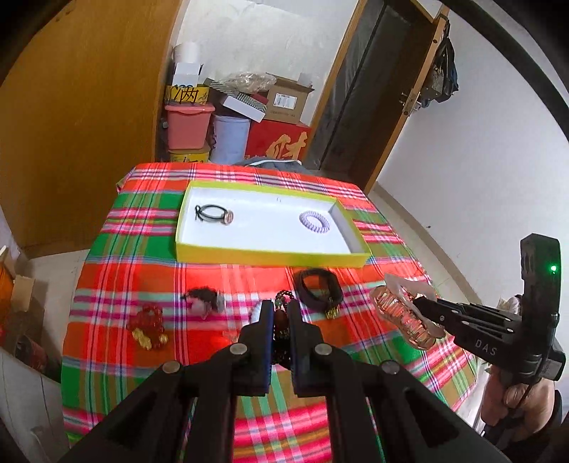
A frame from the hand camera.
How far is the surface at <97, 252> from the surface at <429, 183>?
~209 centimetres.
How far is the surface at <425, 234> away from the surface at <382, 87>?
~143 centimetres.
How far does the camera sit from the surface at <352, 403>?
~5 centimetres.
Check which of the surface at <97, 252> and the surface at <427, 211> is farther from the camera.
The surface at <427, 211>.
How far away does the surface at <208, 115> sit from the point where this was shot?
~78 centimetres.
Would you say the surface at <425, 234> sits under 100 centimetres away from the camera?
No.
What depth does the camera see the surface at <429, 183> at?
~153 centimetres.
From this vantage point, how far off is the surface at <382, 87>?
~148 centimetres.
